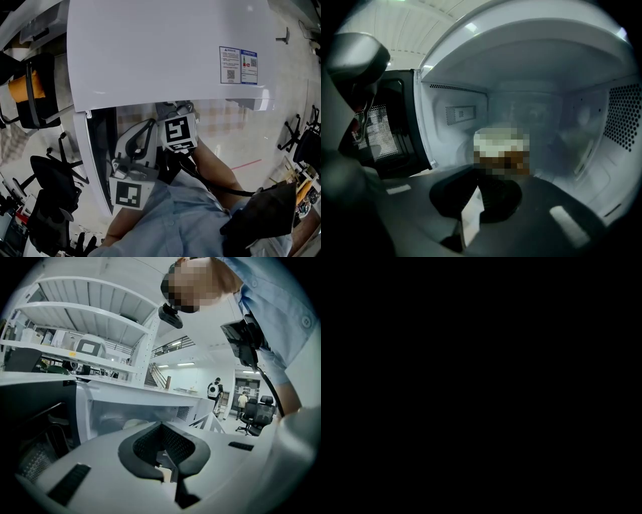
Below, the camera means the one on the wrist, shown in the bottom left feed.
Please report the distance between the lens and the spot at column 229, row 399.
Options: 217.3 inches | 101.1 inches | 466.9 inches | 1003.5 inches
101.1 inches

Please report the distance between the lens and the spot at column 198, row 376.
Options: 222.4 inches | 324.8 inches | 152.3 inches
152.3 inches

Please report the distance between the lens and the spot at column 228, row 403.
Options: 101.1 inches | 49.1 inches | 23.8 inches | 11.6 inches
101.1 inches

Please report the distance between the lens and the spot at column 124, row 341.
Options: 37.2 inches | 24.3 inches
37.2 inches

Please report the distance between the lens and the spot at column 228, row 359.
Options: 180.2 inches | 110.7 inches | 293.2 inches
110.7 inches

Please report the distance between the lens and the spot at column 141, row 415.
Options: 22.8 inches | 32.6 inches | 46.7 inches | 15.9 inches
15.9 inches

